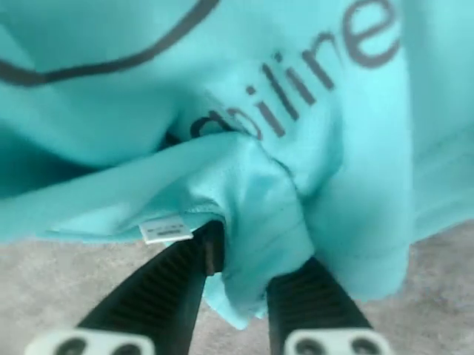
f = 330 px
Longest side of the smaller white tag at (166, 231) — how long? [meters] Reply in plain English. The longest measurement of the smaller white tag at (166, 231) is around 0.015 meters.
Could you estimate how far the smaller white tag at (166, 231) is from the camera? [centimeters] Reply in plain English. From the viewpoint of this photo, the smaller white tag at (166, 231) is 10.8 centimeters away.
